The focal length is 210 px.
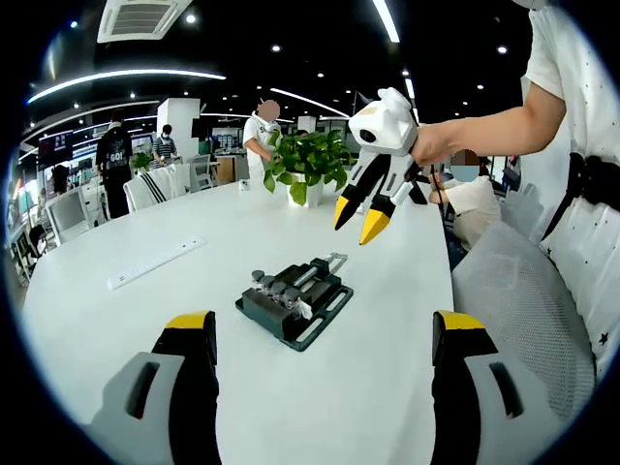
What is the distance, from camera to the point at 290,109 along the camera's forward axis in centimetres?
550.5

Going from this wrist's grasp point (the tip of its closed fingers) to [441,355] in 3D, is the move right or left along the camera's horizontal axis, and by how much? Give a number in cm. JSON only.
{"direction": "right", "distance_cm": 4.9}

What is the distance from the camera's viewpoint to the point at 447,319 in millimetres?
81

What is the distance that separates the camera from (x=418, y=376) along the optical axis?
0.577 feet

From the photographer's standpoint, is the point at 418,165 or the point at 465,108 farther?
the point at 465,108

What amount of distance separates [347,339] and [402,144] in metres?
0.26

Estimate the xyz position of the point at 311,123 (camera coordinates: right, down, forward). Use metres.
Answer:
(-0.196, -3.023, 5.455)

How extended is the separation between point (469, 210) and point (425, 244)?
0.60m

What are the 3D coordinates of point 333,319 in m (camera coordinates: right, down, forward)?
(0.023, 0.138, 0.280)

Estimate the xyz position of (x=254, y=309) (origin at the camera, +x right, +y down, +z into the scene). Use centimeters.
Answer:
(-8.5, 11.1, 24.7)

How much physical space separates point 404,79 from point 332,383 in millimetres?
5015

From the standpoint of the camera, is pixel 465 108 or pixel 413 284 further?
pixel 465 108

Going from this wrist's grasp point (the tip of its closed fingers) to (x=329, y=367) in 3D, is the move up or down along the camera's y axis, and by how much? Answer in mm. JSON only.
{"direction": "down", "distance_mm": 111}

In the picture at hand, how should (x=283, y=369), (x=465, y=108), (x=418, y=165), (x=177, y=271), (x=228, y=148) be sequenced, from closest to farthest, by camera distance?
(x=283, y=369)
(x=418, y=165)
(x=177, y=271)
(x=465, y=108)
(x=228, y=148)

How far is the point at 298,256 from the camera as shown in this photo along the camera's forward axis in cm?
44.7

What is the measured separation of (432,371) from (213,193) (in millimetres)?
1126

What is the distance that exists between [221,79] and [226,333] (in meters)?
5.24

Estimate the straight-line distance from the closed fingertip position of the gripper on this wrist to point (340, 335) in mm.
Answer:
165

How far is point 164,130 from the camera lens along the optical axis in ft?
8.78

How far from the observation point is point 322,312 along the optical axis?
0.932 feet

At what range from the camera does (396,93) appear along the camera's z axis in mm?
196

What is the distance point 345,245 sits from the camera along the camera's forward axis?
50.0 centimetres

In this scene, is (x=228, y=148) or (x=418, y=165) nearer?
(x=418, y=165)

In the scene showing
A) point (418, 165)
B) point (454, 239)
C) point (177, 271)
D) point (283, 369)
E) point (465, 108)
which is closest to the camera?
point (283, 369)

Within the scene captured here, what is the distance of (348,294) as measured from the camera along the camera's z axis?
32.2 cm

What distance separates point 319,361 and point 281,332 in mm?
60

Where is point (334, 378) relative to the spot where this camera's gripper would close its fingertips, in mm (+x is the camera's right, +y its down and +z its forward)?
(16, 117, 71)
